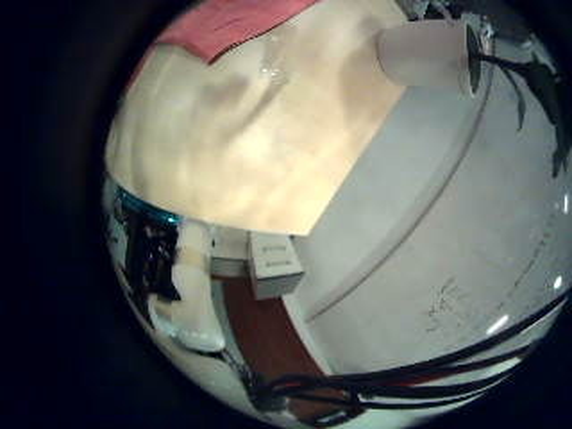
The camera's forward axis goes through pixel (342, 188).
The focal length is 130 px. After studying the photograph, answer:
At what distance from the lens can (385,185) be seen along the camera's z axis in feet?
2.60

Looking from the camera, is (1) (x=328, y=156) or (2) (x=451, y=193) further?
(2) (x=451, y=193)

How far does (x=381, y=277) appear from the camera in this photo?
26.29 inches

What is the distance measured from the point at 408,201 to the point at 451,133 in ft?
1.51

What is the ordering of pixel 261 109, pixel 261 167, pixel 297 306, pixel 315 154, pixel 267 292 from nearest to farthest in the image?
pixel 261 109, pixel 261 167, pixel 315 154, pixel 267 292, pixel 297 306

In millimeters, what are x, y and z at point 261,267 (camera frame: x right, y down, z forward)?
(-610, 587, 817)

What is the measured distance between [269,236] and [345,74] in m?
1.29

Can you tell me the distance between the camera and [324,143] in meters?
0.30

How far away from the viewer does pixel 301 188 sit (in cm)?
33.4

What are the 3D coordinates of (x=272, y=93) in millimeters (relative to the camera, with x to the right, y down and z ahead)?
(-126, -169, 189)

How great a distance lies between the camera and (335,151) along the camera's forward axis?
1.079 ft

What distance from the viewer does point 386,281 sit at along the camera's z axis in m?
0.64

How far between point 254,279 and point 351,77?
1.26 meters

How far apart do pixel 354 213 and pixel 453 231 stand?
589 mm

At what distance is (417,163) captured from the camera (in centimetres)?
68.8

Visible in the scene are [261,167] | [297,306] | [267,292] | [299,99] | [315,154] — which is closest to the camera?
[299,99]

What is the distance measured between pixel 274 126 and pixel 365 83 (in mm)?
230

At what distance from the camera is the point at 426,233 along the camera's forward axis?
0.58 m

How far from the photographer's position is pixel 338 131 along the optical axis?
0.30m

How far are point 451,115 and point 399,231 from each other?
0.75 meters

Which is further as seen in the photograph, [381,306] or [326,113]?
[381,306]

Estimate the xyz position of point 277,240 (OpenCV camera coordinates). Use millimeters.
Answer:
(-597, 471, 1107)

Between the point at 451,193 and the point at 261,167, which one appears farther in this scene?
the point at 451,193
